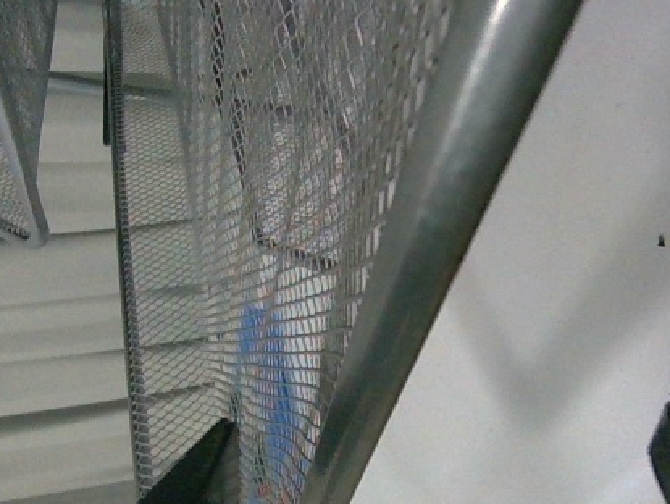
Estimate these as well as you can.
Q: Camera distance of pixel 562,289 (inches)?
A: 7.6 in
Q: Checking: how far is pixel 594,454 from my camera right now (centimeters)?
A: 17.9 cm
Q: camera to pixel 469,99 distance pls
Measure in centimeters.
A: 6.4 cm
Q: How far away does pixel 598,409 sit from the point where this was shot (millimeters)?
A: 177 mm
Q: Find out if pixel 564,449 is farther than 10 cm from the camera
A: yes
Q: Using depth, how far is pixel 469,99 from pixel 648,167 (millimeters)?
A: 112 mm
